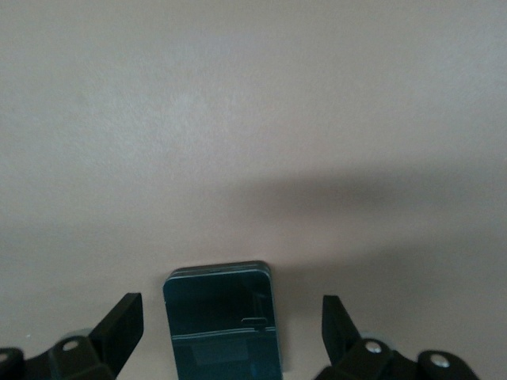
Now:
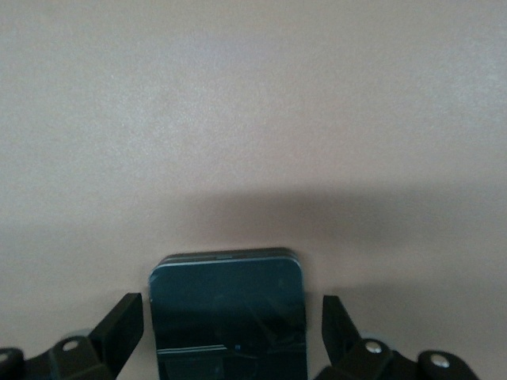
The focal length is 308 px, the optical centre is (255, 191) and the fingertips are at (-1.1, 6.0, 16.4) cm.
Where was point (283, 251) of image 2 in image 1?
[260, 264]
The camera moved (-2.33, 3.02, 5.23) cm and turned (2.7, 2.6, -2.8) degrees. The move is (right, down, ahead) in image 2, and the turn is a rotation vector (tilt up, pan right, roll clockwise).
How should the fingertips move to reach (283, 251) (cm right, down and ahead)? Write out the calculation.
In image 1: (260, 264)
Lens distortion: small
Without the rotation = (260, 264) rotated by (-2.7, -2.6, 2.8) degrees = (242, 279)
Shift in x = 242 − 283 = -41 px
Pixels from centre = 242 − 255 = -13 px
Depth = (focal length × move right − pixels from centre × move ahead) / shift = (308 × (-2.33) − (-13) × 5.23) / (-41) = (-717.64 − (-67.99)) / (-41) = -649.65 / (-41) = 15.8 cm
Right of the camera = (x − centre x) × depth / focal length = (283 − 255) × 15.8 / 308 = 1.4 cm
Down from the camera = (y − centre y) × depth / focal length = (251 − 191) × 15.8 / 308 = 3.1 cm
Offset = (right, down, depth) − fingertips = (1.4, 3.1, 15.8) − (-1.1, 6.0, 16.4) = (2.5, -2.9, -0.6) cm
Is that point where the fingertips would close? no
